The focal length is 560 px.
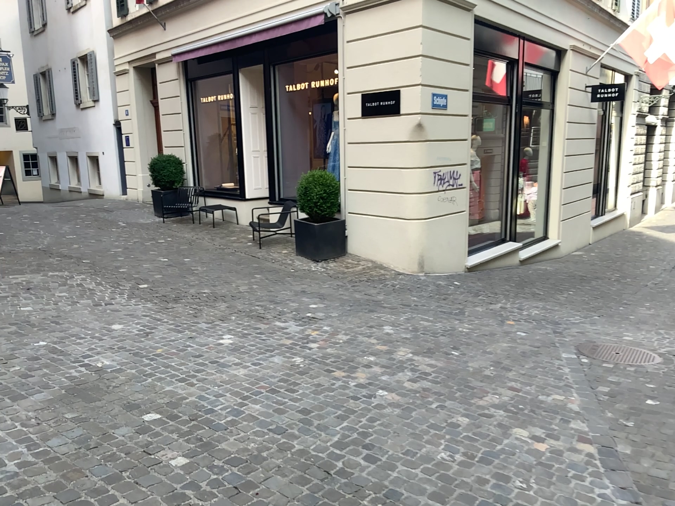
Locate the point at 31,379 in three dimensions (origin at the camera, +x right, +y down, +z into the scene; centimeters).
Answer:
(-197, 83, 371)

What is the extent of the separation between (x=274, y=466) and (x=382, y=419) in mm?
871

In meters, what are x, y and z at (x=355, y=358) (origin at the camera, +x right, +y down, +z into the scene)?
(0.20, 0.85, 4.55)

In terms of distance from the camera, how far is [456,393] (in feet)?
13.0

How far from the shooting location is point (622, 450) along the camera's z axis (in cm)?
318

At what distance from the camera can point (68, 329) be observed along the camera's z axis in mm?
4859

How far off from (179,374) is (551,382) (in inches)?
109

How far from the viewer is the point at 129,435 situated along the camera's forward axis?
3.03m

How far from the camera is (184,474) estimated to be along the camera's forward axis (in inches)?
105

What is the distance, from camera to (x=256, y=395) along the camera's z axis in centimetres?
368

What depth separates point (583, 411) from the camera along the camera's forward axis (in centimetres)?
375

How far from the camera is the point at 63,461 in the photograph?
2711 millimetres

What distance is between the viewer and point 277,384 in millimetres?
3879

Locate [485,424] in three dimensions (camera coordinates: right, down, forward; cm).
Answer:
(94, 105, 345)

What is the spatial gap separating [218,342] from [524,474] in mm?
2730
